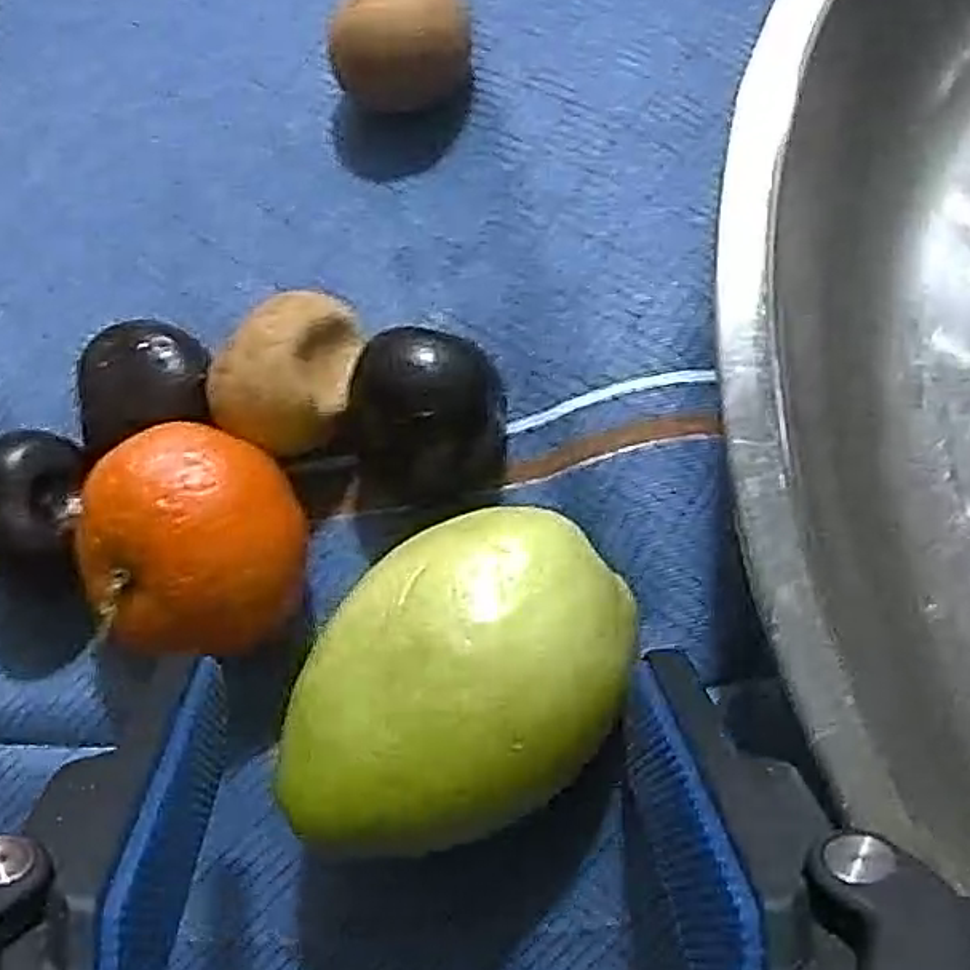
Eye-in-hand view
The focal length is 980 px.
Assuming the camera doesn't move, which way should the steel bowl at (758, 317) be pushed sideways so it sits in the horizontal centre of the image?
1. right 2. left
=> 2
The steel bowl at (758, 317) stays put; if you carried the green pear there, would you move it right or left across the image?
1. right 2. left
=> 1
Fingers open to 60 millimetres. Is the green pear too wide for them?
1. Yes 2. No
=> 2
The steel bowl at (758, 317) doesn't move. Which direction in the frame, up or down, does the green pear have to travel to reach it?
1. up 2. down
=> 1
